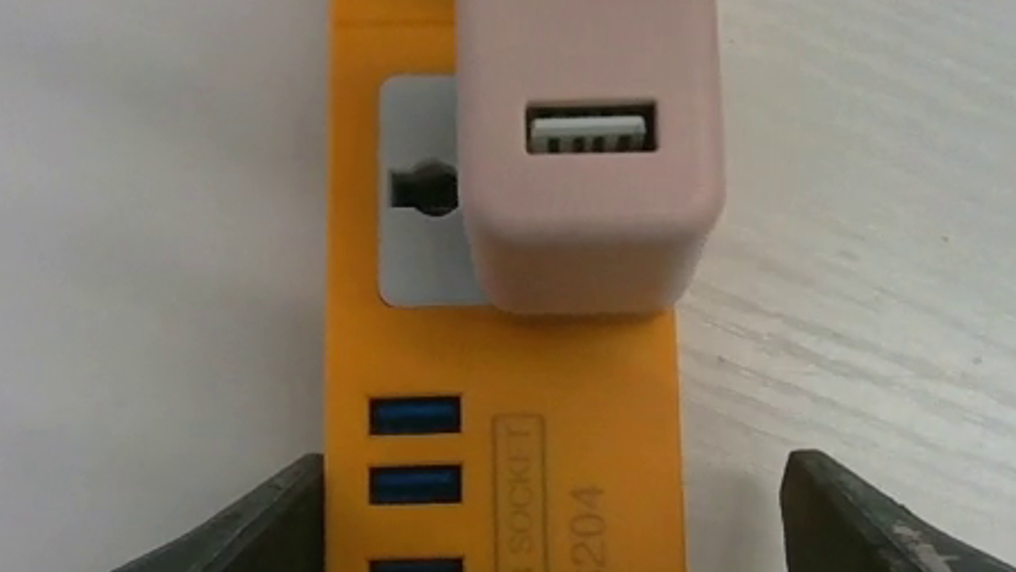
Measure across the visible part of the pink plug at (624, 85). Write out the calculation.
Real size ~ 2.8 cm
Edges: (457, 90), (722, 83)
Apparent size = sqrt((722 - 457)**2 + (90 - 83)**2) = 265 px
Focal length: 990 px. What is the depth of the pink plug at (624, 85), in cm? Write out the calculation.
Distance = focal length * real size / apparent size = 990 * 2.8 / 265 = 10.5 cm
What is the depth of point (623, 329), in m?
0.136
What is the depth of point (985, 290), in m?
0.170
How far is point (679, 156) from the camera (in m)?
0.101
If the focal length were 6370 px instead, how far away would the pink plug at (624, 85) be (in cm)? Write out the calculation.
Distance = focal length * real size / apparent size = 6370 * 2.8 / 265 = 67.3 cm
